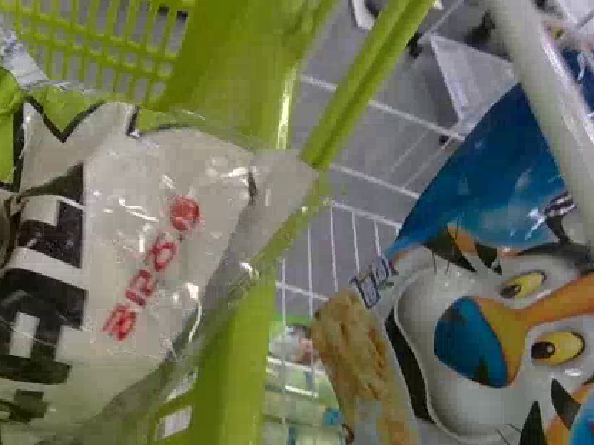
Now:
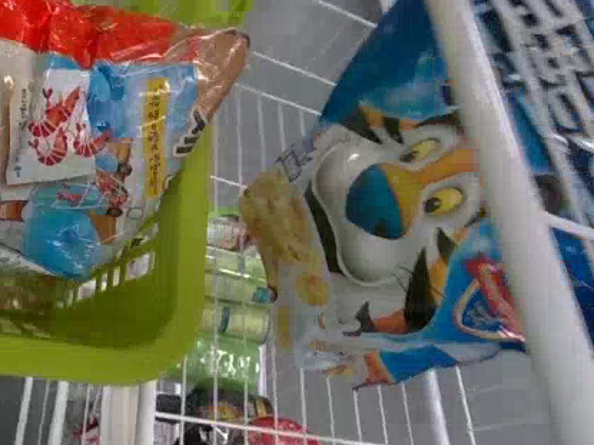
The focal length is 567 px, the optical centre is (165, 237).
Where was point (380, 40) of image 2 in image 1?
[468, 156]
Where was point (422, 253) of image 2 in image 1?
[535, 410]
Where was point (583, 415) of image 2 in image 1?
out of view
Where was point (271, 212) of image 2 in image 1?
[346, 340]
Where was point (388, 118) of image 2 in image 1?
[482, 244]
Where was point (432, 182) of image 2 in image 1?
[542, 323]
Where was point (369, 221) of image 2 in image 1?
[465, 363]
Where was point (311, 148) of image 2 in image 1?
[391, 271]
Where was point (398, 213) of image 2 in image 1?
[501, 358]
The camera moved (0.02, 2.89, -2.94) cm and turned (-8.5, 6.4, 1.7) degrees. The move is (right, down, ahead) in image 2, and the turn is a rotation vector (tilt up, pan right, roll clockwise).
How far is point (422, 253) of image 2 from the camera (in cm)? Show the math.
Match in image 1: (535, 410)
Lens distortion: small
With the camera's turn undone = (535, 410) rotated by (8.5, -6.4, -1.7) degrees = (444, 305)
Parallax in y = 305 - 253 = 52 px
Pixels from centre = 305 - 237 = 68 px
Depth = (focal length * move down - pixels from centre * move ahead) / parallax = (567 * 2.89 - 68 * (-2.94)) / 52 = (1638.63 - (-199.92)) / 52 = 1838.55 / 52 = 35.4 cm
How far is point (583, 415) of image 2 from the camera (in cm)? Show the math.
Match in image 1: out of view, so can't triangulate
Estimated depth: about 11.8 cm
